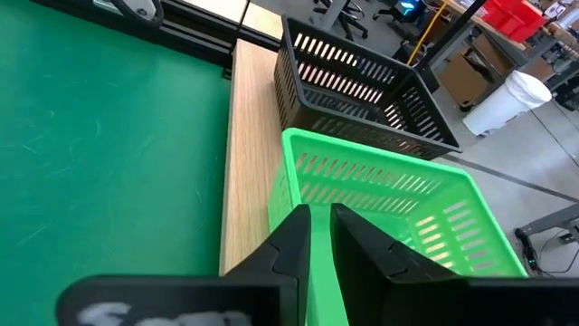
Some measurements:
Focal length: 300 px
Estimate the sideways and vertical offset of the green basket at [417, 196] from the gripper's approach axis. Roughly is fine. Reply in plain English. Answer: Move 0.08 m right and 0.04 m down.
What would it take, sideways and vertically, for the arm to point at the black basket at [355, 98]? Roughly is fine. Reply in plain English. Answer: Correction is 0.06 m right and 0.01 m up.
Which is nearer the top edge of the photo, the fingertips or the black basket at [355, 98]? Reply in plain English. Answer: The black basket at [355, 98] is nearer the top of the photo than the fingertips.
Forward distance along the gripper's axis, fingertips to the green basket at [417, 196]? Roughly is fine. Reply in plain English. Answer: Still 0.10 m.
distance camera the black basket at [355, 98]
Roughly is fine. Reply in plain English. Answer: 0.31 m or so.
